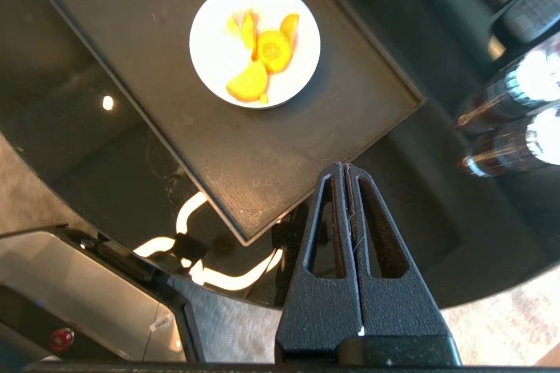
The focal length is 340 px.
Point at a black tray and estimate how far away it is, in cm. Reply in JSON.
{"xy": [254, 154], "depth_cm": 36.0}
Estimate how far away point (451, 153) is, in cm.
38.5
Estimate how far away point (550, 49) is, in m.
0.344
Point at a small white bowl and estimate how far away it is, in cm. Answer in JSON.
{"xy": [219, 55], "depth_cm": 35.2}
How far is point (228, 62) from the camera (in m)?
0.357
